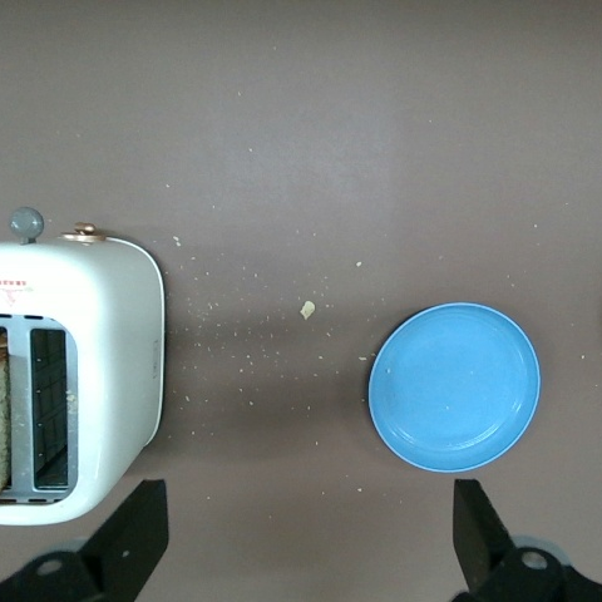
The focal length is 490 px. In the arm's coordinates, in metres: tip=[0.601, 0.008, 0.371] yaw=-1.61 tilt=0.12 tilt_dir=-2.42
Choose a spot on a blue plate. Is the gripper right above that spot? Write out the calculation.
Blue plate: pixel (454, 381)
Where the gripper would land: (304, 302)
Offset right in the image ≈ 0.170 m
Offset up in the image ≈ -0.098 m
Image right, in the arm's axes = (cos(yaw), sin(yaw)) = (cos(-1.61), sin(-1.61)) = (-0.039, -0.999)
Image up, in the arm's axes = (-sin(yaw), cos(yaw)) = (0.999, -0.039)
Move = offset right · image right + offset up · image up = 0.170 · (-0.039, -0.999) + (-0.098) · (0.999, -0.039) = (-0.105, -0.166) m
Goal = tip + move = (0.601, 0.008) + (-0.105, -0.166) = (0.496, -0.158) m
Length of the move = √((-0.105)² + (-0.166)²) = 0.196 m
Lined up (within 0.02 m)? 0.196 ≥ 0.02, so no
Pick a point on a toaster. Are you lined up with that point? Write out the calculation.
Toaster: pixel (75, 300)
Where the gripper would land: (304, 302)
Offset right in the image ≈ -0.169 m
Offset up in the image ≈ 0.035 m
Image right, in the arm's axes = (cos(yaw), sin(yaw)) = (cos(-1.61), sin(-1.61)) = (-0.039, -0.999)
Image up, in the arm's axes = (-sin(yaw), cos(yaw)) = (0.999, -0.039)
Move = offset right · image right + offset up · image up = -0.169 · (-0.039, -0.999) + 0.035 · (0.999, -0.039) = (0.042, 0.167) m
Goal = tip + move = (0.601, 0.008) + (0.042, 0.167) = (0.643, 0.175) m
Length of the move = √(0.042² + 0.167²) = 0.172 m
Lined up (within 0.02 m)? 0.172 ≥ 0.02, so no
